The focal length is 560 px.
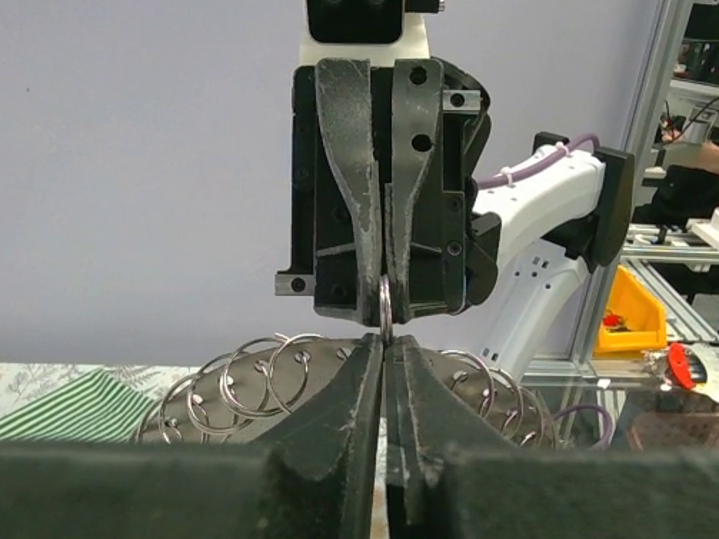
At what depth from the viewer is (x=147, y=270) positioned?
821 mm

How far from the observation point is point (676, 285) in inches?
53.99

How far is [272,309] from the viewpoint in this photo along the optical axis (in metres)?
0.850

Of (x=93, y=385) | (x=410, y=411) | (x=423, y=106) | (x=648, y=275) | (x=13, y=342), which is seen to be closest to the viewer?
(x=410, y=411)

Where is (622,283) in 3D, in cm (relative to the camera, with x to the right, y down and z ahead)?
(48.5, 2.6, 99.1)

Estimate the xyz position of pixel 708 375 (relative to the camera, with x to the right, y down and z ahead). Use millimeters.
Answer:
(556, 168, 843)

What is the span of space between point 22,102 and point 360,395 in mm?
785

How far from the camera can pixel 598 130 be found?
737mm

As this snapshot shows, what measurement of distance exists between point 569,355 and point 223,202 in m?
0.588

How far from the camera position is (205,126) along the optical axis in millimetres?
733

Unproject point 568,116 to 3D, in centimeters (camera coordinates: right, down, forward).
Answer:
(28.0, -20.5, 72.9)

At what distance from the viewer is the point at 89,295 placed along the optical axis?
0.839 m

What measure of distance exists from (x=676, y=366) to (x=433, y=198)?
2.659 ft

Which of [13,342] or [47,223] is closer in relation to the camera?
[47,223]

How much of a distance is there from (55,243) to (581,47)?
2.489 ft

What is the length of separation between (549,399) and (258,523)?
850 mm

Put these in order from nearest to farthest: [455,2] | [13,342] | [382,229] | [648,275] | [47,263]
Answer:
[382,229] → [455,2] → [47,263] → [13,342] → [648,275]

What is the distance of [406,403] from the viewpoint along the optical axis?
93mm

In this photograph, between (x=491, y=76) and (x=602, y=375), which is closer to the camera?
(x=491, y=76)

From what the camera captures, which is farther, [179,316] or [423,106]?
[179,316]

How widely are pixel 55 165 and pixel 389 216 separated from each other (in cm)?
71.9

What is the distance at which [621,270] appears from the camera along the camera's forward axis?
99.5 centimetres

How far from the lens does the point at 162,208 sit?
30.75 inches
